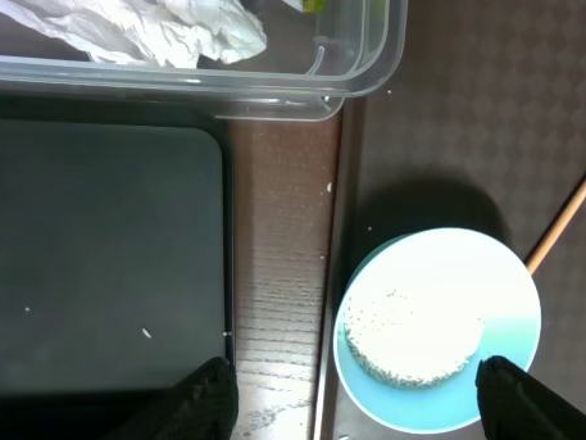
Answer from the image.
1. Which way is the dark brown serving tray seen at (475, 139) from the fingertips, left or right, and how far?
3.0 inches right
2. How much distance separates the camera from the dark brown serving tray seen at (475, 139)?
Approximately 10.2 inches
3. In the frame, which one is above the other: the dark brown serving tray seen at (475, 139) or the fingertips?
The dark brown serving tray seen at (475, 139)
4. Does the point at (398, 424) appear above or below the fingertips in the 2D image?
Below
